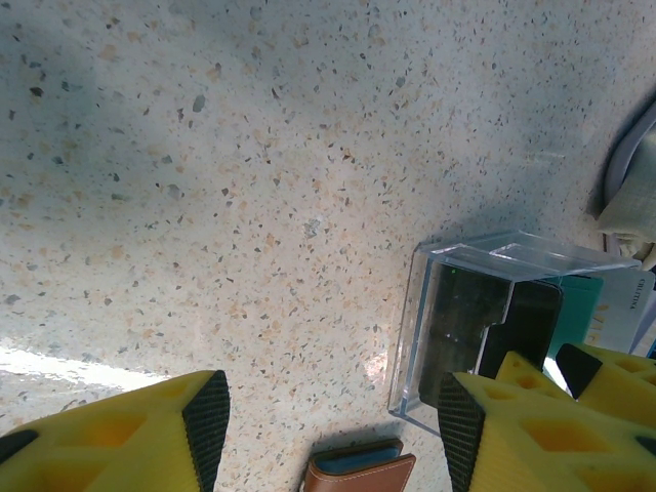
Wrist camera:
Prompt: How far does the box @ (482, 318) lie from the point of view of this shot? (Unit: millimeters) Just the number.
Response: 194

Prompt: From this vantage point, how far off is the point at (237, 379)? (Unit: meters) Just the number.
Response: 0.166

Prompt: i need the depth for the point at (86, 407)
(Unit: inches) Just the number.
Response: 2.8

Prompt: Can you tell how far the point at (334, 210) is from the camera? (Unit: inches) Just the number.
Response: 6.6

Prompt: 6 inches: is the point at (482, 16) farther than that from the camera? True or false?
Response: true

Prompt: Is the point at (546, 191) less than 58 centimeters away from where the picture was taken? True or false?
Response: true

